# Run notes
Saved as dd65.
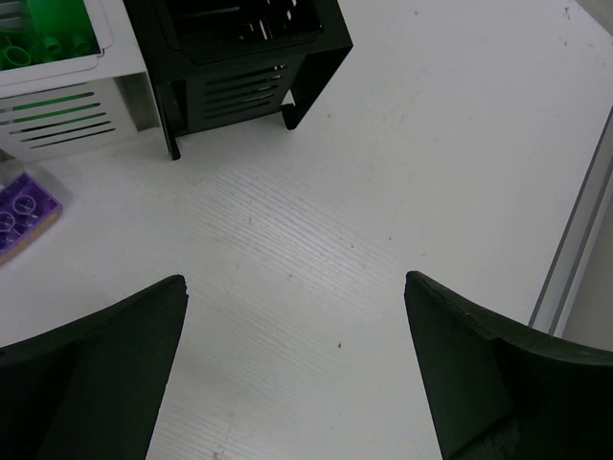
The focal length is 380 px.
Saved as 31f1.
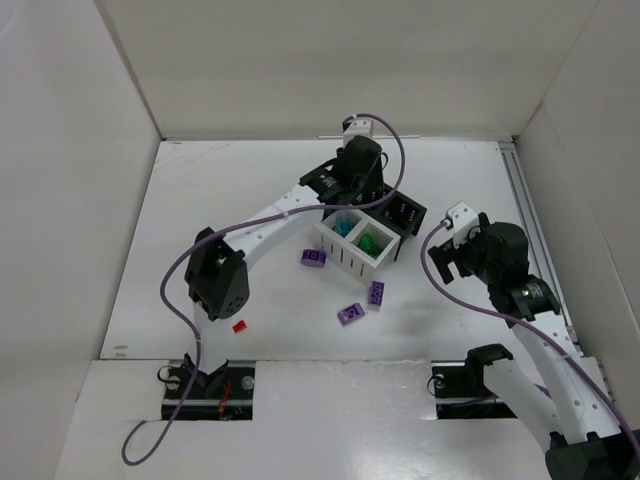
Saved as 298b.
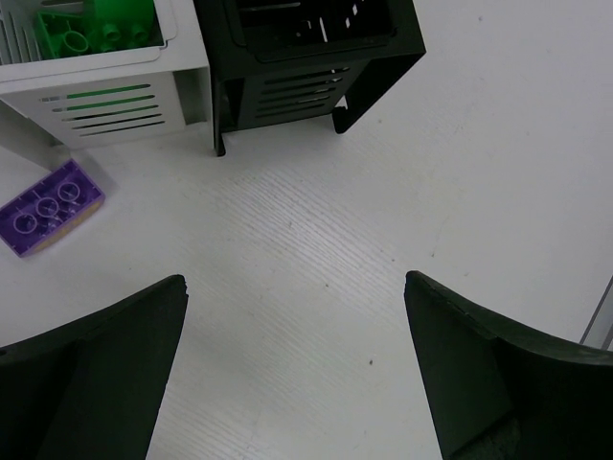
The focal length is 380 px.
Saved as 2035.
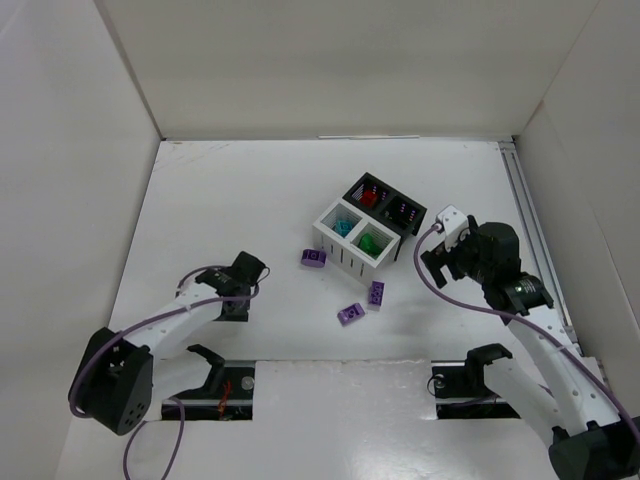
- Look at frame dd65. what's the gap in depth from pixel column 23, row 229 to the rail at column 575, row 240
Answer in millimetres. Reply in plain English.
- The rail at column 575, row 240 is farther by 172 millimeters.
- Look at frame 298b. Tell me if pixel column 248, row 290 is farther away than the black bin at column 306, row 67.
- yes
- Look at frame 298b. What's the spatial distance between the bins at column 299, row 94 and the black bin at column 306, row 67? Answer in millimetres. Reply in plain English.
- ~55 millimeters
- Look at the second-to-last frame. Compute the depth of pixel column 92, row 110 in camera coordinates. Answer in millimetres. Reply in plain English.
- Pixel column 92, row 110 sits about 197 millimeters away.
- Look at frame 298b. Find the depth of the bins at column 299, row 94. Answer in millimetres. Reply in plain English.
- It's about 233 millimeters away.
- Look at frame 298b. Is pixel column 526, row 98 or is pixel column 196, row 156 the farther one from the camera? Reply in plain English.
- Pixel column 526, row 98 is further away.
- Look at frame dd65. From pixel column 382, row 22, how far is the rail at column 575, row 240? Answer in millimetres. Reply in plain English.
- My estimate is 316 millimeters.
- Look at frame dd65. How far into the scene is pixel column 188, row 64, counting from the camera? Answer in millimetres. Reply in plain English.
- Somewhere near 180 millimeters.
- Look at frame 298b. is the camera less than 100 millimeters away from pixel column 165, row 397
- no
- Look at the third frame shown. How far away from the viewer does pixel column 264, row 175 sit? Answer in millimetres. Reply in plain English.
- Approximately 298 millimeters.
